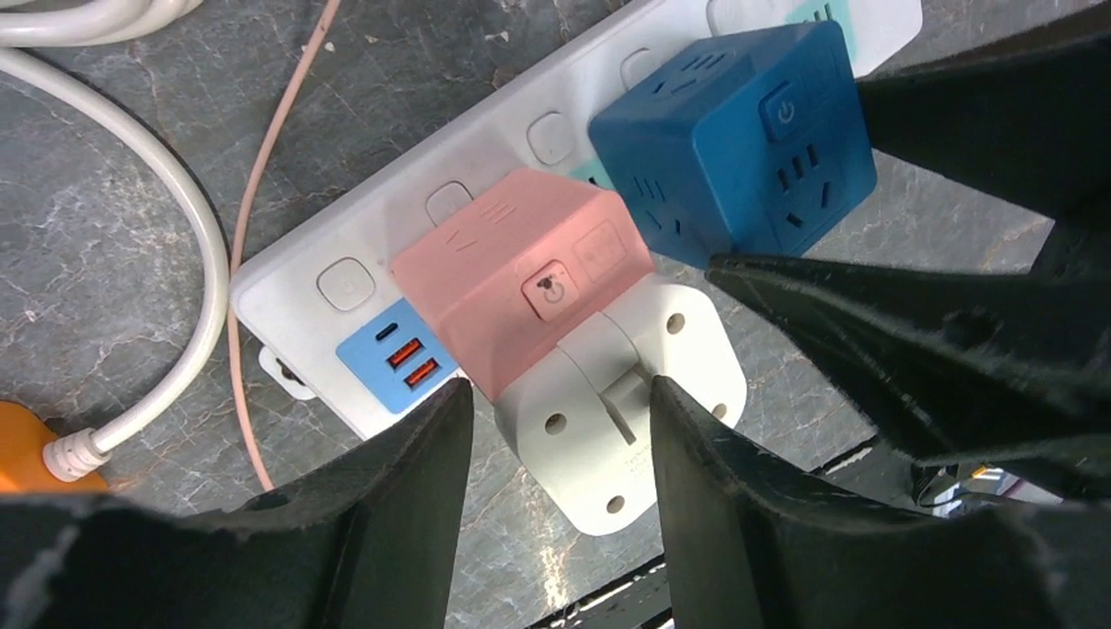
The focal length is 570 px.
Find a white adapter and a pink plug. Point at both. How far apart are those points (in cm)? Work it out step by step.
White adapter: at (573, 406), depth: about 13.9 cm
Pink plug: at (533, 256), depth: about 14.0 cm
Difference in the image plane: about 3.8 cm
Depth difference = 14.0 - 13.9 = 0.1 cm
Total distance = sqrt(difference in the image plane^2 + depth difference^2) = sqrt(3.8^2 + 0.1^2) = 3.8 cm
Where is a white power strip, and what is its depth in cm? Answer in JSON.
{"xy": [522, 130], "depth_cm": 18.9}
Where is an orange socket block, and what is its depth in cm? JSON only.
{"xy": [29, 471], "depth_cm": 16.3}
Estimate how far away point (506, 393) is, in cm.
14.2
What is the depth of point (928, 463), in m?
0.15
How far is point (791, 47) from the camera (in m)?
0.15
